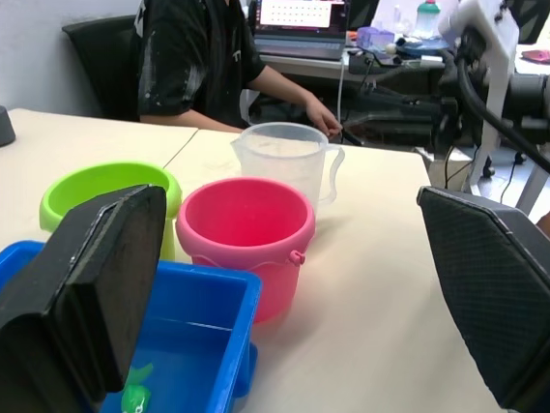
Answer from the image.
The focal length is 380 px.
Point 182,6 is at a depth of 858 millimeters.
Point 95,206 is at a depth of 74 millimeters.
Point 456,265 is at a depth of 82 millimeters.
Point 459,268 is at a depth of 81 millimeters.
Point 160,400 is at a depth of 266 millimeters.
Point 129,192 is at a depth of 81 millimeters.
